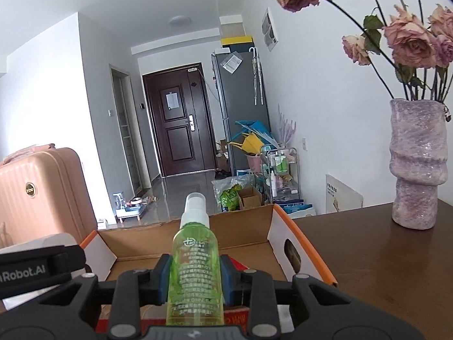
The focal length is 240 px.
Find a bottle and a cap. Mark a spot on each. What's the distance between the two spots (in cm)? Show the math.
Bottle: at (195, 297), depth ~ 10.6 cm
Cap: at (195, 212), depth ~ 16.8 cm
Difference in the image plane ~ 3.7 cm
Depth difference = 16.8 - 10.6 = 6.2 cm
Total distance = sqrt(difference in the image plane**2 + depth difference**2) = sqrt(3.7**2 + 6.2**2) = 7.2 cm
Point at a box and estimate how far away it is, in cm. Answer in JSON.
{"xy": [251, 198], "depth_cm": 207.7}
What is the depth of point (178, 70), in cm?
405.7
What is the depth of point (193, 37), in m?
3.556
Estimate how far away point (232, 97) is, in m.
2.630
